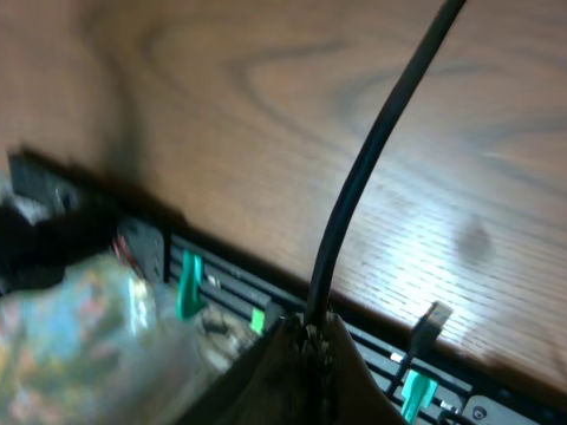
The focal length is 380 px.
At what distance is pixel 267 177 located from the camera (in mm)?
335

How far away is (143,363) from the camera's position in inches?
62.59

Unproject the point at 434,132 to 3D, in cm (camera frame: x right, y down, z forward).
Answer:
(10.1, -5.3, 25.1)

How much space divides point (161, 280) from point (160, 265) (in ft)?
0.07

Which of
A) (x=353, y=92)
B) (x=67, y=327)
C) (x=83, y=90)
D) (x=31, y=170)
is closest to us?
(x=353, y=92)

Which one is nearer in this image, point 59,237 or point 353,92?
point 353,92

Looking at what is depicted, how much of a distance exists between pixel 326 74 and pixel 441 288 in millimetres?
180

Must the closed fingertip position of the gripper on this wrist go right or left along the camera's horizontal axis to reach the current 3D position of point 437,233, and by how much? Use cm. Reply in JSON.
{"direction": "right", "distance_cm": 10.6}

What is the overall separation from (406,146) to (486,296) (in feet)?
0.40

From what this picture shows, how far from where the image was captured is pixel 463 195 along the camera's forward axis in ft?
0.83

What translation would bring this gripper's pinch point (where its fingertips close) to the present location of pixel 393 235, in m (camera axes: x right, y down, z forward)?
(0.079, -0.017, 0.193)

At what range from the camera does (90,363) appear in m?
1.39

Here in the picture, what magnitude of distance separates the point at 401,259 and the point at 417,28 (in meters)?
0.16

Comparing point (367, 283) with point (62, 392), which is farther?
point (62, 392)

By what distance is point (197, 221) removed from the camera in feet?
1.30

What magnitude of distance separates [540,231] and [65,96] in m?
0.49

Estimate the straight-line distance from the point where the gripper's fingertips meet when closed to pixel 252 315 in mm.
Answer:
284

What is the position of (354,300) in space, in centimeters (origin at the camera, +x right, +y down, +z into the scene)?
(6.1, 7.5, 32.4)

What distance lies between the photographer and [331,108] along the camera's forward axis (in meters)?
0.28

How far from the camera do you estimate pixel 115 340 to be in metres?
1.44

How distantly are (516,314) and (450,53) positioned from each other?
0.593 ft

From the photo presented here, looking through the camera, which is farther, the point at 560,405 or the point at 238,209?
the point at 238,209

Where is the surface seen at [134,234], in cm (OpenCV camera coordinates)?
(-15.7, 2.3, 41.3)

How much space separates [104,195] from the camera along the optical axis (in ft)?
1.47

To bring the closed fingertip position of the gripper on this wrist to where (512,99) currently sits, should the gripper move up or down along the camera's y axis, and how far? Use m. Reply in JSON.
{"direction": "up", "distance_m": 0.102}

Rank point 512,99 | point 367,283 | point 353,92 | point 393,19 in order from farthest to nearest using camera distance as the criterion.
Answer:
point 367,283 > point 353,92 > point 393,19 > point 512,99

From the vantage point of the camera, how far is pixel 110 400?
1515mm
